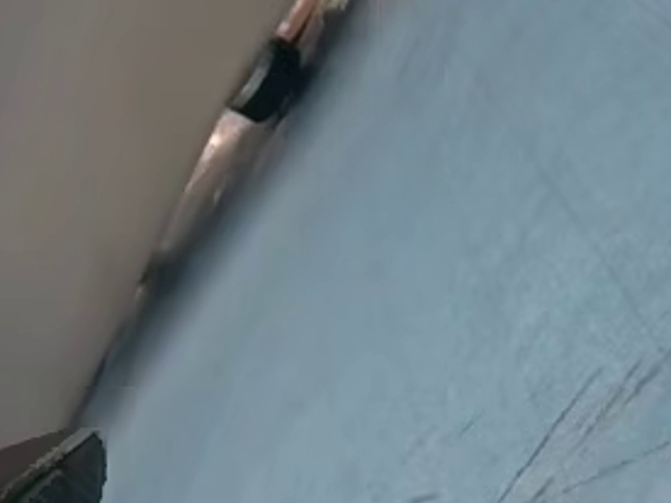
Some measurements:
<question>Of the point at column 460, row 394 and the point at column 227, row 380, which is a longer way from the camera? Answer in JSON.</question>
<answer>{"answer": "point at column 227, row 380"}</answer>
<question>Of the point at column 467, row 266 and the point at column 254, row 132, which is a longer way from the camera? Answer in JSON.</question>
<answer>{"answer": "point at column 254, row 132"}</answer>
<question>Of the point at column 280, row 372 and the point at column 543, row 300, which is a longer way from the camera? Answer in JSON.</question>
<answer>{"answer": "point at column 280, row 372"}</answer>
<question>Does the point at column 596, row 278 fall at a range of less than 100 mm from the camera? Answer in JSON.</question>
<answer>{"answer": false}</answer>
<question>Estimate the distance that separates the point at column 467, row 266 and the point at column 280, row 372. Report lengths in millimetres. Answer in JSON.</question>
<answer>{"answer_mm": 114}</answer>
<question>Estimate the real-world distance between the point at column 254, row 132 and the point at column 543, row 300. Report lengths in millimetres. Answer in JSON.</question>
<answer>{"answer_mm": 353}</answer>
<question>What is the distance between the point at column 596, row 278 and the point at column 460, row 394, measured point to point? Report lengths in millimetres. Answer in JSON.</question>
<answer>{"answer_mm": 49}</answer>
